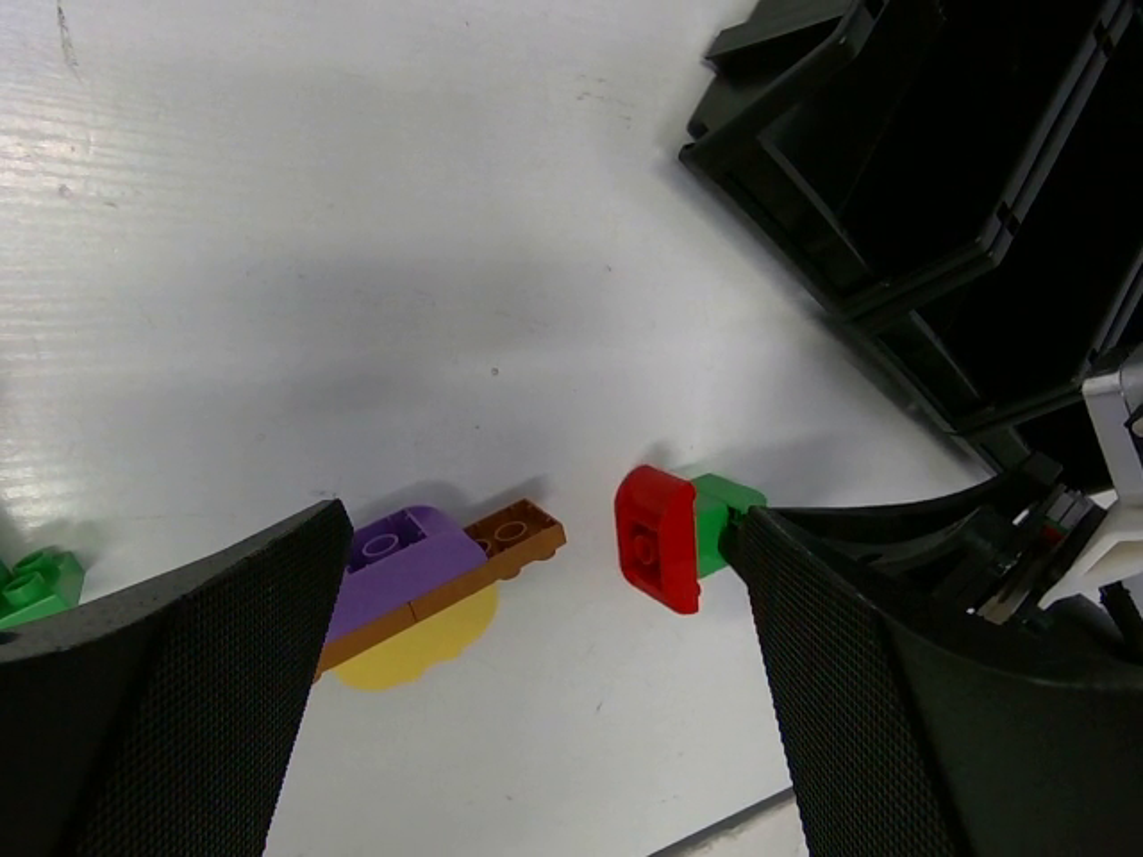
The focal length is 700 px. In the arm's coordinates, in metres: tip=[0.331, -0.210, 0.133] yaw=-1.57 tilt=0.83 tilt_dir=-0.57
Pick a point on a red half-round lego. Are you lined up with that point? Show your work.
Red half-round lego: at (652, 499)
Where the gripper would land if lowered vertically: (381, 417)
Offset right in the picture ≈ 0.106 m
Offset up in the picture ≈ -0.041 m
Picture right, in the arm's axes = (cos(yaw), sin(yaw)) = (cos(-1.57), sin(-1.57)) = (0.001, -1.000)
Picture up, in the arm's axes = (-sin(yaw), cos(yaw)) = (1.000, 0.001)
Move = offset right · picture right + offset up · picture up = 0.106 · (0.001, -1.000) + (-0.041) · (1.000, 0.001) = (-0.041, -0.106) m
Target = tip + move = (0.331, -0.210) + (-0.041, -0.106) = (0.290, -0.316) m
Distance to move = √((-0.041)² + (-0.106)²) = 0.114 m
Lined up (within 0.02 m)? 0.114 ≥ 0.02, so no
